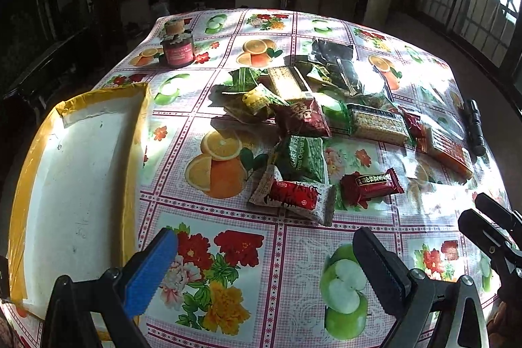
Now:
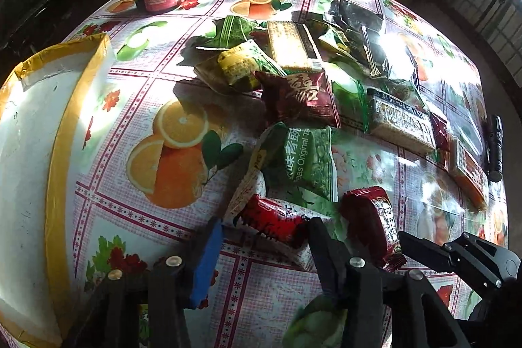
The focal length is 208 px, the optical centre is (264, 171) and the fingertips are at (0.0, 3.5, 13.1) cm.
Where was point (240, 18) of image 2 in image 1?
[249, 69]
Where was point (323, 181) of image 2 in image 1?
[316, 169]
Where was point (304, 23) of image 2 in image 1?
[295, 65]
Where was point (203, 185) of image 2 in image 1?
[245, 181]
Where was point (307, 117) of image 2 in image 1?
[306, 130]
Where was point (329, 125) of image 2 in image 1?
[323, 135]
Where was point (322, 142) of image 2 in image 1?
[314, 145]
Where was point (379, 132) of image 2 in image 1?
[361, 133]
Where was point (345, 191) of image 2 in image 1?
[343, 175]
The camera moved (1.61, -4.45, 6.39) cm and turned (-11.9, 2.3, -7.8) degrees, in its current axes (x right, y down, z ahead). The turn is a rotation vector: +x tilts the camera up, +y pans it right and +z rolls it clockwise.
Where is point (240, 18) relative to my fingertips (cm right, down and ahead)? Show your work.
Match in image 1: (249, 69)
Lens distortion: too large to triangulate
Depth by eye ≈ 16.0 cm
Right of the camera ≈ -2.4 cm
Down from the camera ≈ -14.7 cm
Offset = (right, down, depth) - fingertips = (-2.4, -14.7, 16.0) - (0.0, 3.5, 13.1) = (-2.4, -18.2, 2.9) cm
Between the fingers? no
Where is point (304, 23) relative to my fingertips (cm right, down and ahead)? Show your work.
Match in image 1: (295, 65)
Lens distortion: too large to triangulate
Depth by eye ≈ 19.9 cm
Right of the camera ≈ 4.8 cm
Down from the camera ≈ -17.6 cm
Offset = (right, down, depth) - fingertips = (4.8, -17.6, 19.9) - (0.0, 3.5, 13.1) = (4.8, -21.1, 6.8) cm
Between the fingers? no
